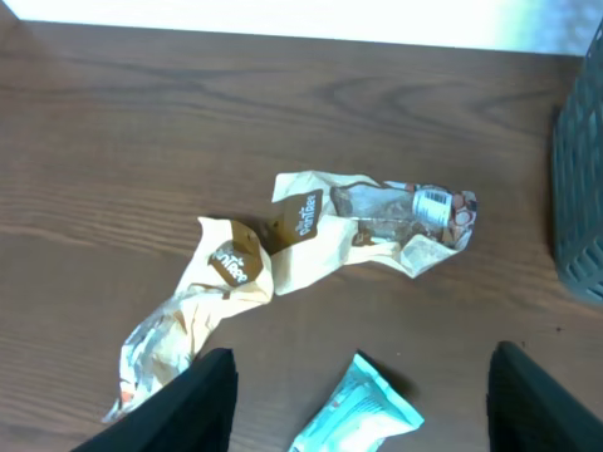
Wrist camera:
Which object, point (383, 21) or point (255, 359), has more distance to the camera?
point (383, 21)
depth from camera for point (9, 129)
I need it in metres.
0.588
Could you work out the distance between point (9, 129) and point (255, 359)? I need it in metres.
0.474
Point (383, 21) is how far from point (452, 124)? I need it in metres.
0.172
